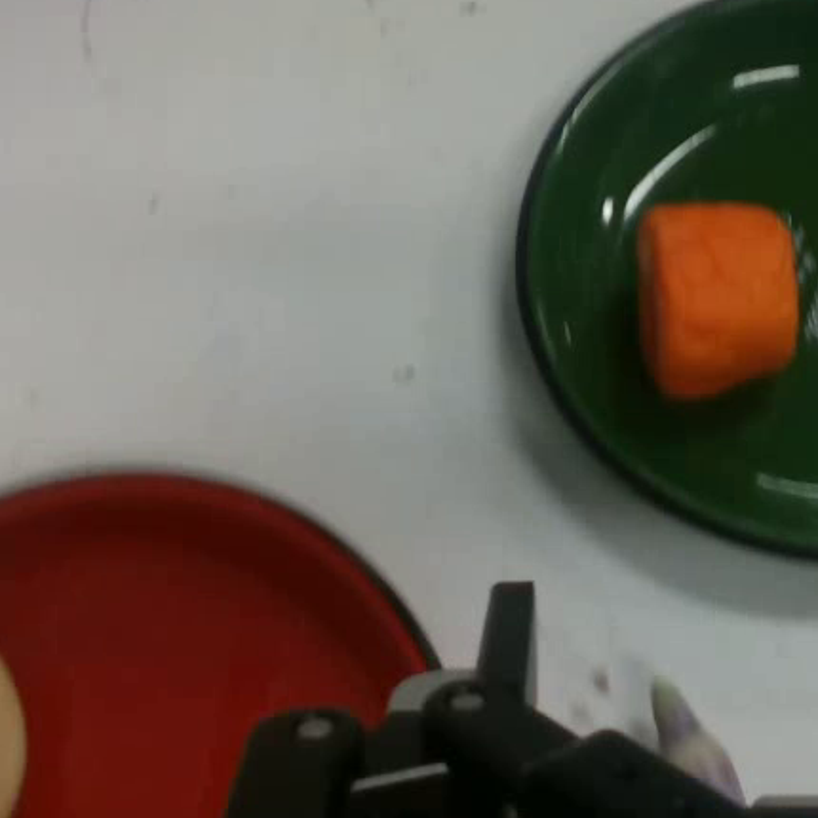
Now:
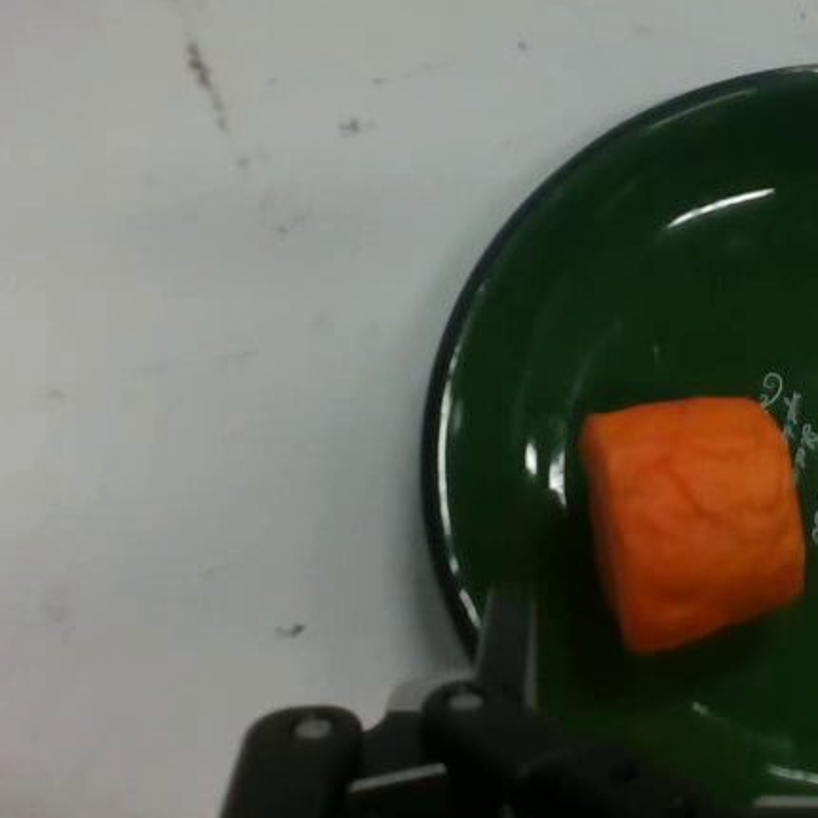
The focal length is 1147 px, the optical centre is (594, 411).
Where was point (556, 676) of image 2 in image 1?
[602, 407]
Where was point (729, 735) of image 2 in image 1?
[727, 462]
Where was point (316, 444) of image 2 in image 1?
[429, 236]
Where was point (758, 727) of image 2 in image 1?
[749, 459]
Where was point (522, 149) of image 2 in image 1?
[605, 31]
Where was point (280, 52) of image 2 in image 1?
out of view
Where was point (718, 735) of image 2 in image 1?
[719, 461]
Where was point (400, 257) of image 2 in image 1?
[503, 105]
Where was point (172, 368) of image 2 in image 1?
[320, 172]
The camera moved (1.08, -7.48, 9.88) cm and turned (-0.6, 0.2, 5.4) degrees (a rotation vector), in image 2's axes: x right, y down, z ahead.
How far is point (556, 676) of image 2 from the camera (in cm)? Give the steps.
In image 1: (602, 407)
Lens distortion: small
Corrected for the turn = (602, 407) rotated by (0.6, -0.2, -5.4) degrees = (597, 394)
Parallax in y = 394 - 676 = -282 px
Pixels from centre = 394 - 411 = -17 px
Depth = (focal length * move down - pixels from centre * move ahead) / parallax = (1147 * (-7.48) - (-17) * 9.88) / (-282) = (-8579.56 - (-167.96)) / (-282) = -8411.6 / (-282) = 29.8 cm
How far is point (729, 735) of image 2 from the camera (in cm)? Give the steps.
In image 1: (727, 462)
Lens distortion: small
Corrected for the turn = (727, 462) rotated by (0.6, -0.2, -5.4) degrees = (727, 437)
Parallax in y = 437 - 735 = -298 px
Pixels from centre = 437 - 411 = 26 px
Depth = (focal length * move down - pixels from centre * move ahead) / parallax = (1147 * (-7.48) - 26 * 9.88) / (-298) = (-8579.56 - 256.88) / (-298) = -8836.44 / (-298) = 29.7 cm
